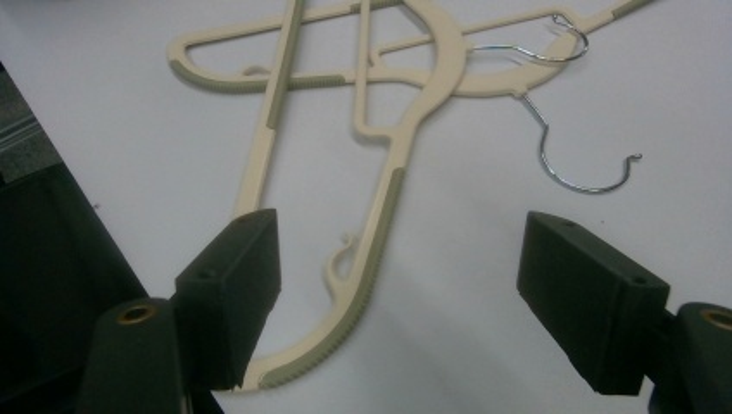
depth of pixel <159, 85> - 24.9 cm
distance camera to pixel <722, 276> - 17.1 cm
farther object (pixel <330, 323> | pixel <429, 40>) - pixel <429, 40>
